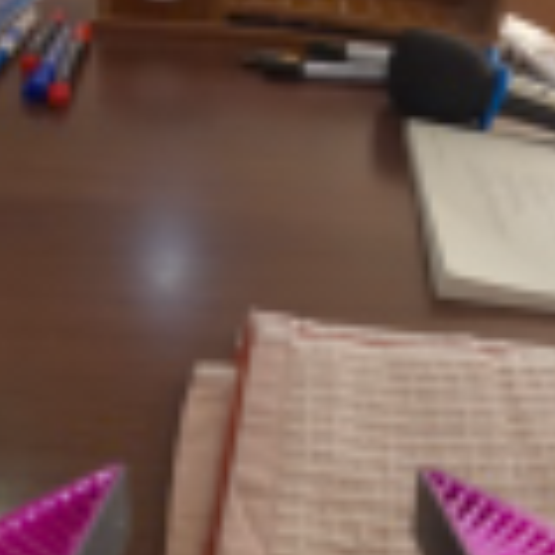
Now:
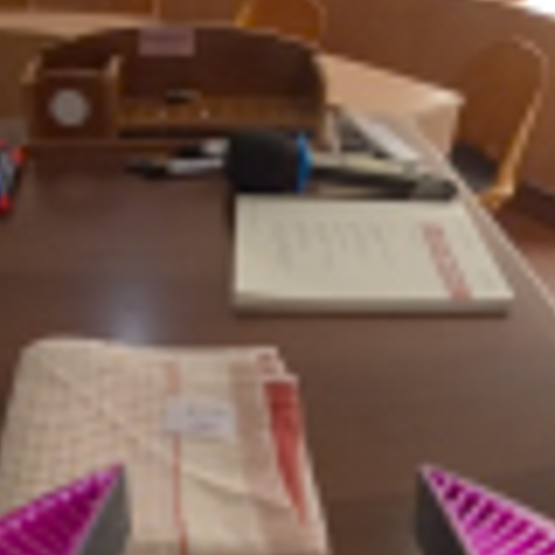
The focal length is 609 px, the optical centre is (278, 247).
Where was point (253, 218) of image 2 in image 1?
[438, 156]
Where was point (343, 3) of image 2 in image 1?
out of view
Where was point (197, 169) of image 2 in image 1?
[341, 76]
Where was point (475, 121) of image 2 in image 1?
out of view
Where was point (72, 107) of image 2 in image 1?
out of view
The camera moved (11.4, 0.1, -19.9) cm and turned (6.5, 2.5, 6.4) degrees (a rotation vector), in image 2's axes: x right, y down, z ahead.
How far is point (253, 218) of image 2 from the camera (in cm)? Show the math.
Match in image 1: (438, 156)
Lens distortion: too large to triangulate
Depth by eye ≈ 62.6 cm
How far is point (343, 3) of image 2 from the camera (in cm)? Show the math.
Match in image 1: out of view, so can't triangulate
Depth by eye ≈ 279.3 cm
